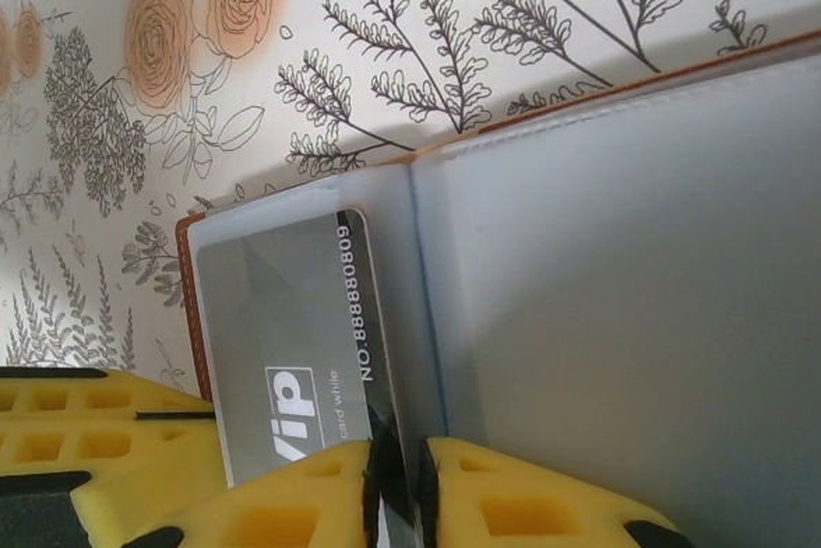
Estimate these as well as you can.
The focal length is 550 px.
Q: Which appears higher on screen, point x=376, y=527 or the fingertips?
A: The fingertips are higher in the shot.
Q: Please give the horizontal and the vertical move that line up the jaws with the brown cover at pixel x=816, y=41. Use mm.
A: Shift 48 mm to the right and 68 mm up.
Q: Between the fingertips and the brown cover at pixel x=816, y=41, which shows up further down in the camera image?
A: The fingertips are further down in the camera image.
